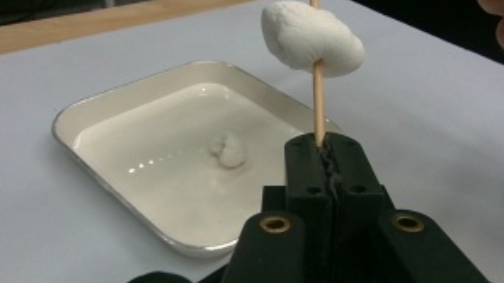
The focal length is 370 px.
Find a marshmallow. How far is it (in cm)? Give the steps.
Pixel: (227, 147)
Endpoints: (219, 159), (240, 138)
Size in pixels = √((240 - 219)² + (159 - 138)²) = 30 px
Physical size ≈ 2.1 cm
Distance = focal length × physical size / size in pixels = 370 × 2.1 / 30 = 25.9 cm
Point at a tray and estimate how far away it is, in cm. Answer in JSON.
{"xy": [137, 132], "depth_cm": 25.8}
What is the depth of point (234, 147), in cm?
25.3
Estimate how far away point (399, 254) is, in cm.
6.4
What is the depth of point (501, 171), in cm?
29.7
